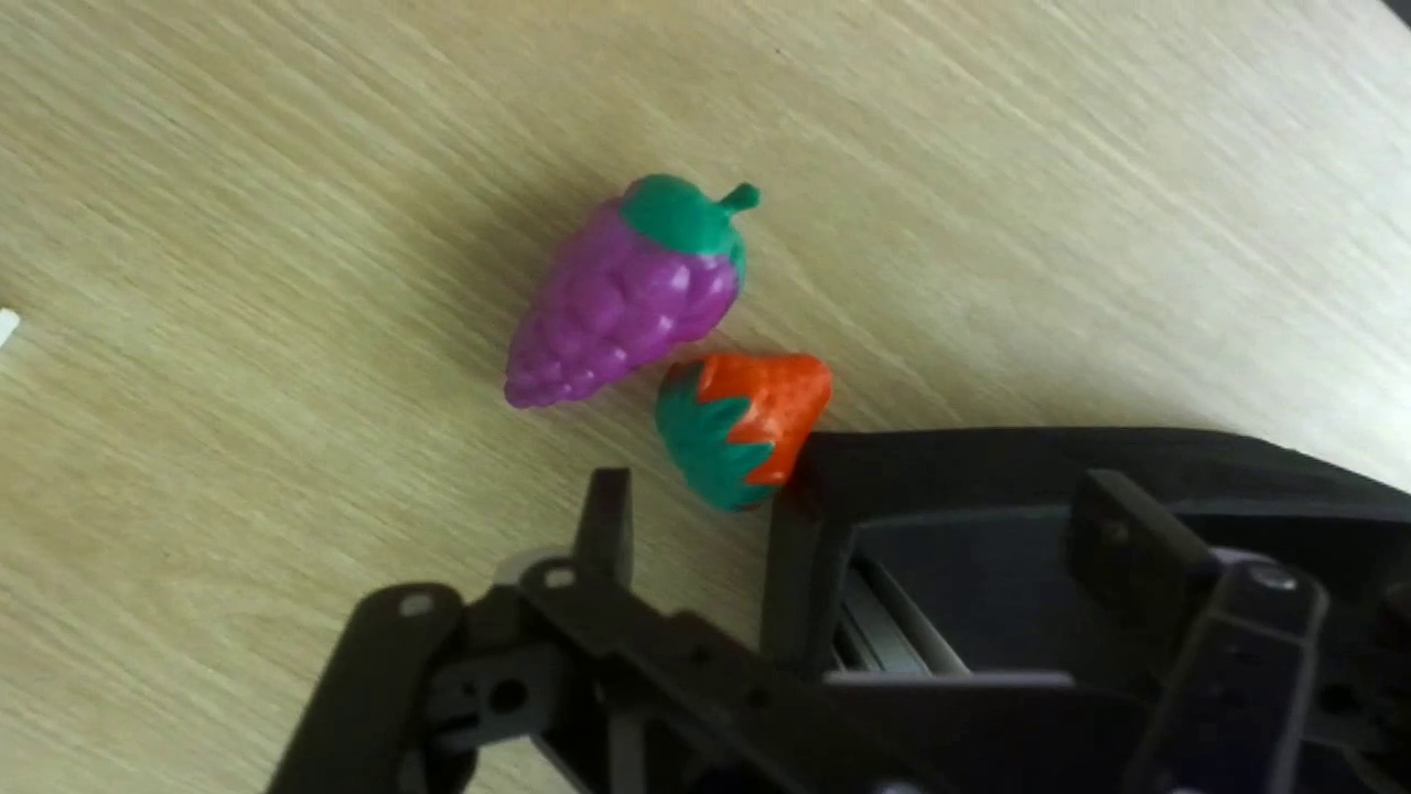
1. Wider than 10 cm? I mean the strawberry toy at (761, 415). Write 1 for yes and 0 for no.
0
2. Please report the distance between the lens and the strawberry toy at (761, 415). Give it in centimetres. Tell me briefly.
Looks like 20.4 cm.
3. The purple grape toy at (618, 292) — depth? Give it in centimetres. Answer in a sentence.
It's roughly 19.1 cm from the lens.
